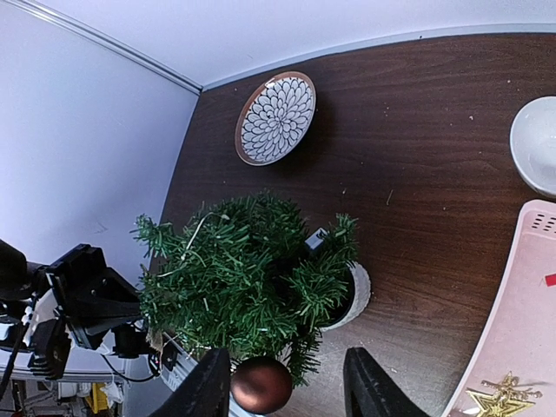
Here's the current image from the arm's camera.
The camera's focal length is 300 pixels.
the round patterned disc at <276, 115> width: 20.5 cm
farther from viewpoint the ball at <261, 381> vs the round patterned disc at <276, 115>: the round patterned disc
